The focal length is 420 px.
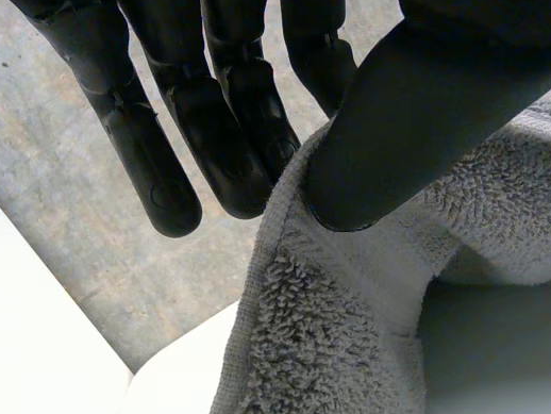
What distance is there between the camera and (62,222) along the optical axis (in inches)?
24.98

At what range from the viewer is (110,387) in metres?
0.58

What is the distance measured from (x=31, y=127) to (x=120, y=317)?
31.1 centimetres

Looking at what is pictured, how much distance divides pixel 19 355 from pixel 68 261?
19.4 cm

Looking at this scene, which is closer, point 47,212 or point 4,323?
point 4,323

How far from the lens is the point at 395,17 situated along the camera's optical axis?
0.66 m

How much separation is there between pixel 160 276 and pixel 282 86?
13.88 inches

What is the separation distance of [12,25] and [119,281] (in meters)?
0.39

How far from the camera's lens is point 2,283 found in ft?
1.70

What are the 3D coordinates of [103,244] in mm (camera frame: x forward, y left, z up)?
(646, 261, -57)

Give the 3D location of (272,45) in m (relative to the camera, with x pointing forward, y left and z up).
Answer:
(0.643, 0.003, 0.245)

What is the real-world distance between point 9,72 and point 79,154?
140mm

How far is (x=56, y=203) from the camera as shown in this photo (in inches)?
24.81

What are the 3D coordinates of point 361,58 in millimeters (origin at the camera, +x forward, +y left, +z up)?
(662, -136, 235)

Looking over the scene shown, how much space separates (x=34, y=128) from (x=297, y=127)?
0.38m

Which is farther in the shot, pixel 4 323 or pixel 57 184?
pixel 57 184

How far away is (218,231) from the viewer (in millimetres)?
666

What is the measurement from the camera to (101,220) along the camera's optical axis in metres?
0.64

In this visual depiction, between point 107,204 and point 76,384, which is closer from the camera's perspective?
point 76,384

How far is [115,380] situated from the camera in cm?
60.5

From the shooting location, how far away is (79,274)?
0.65 m
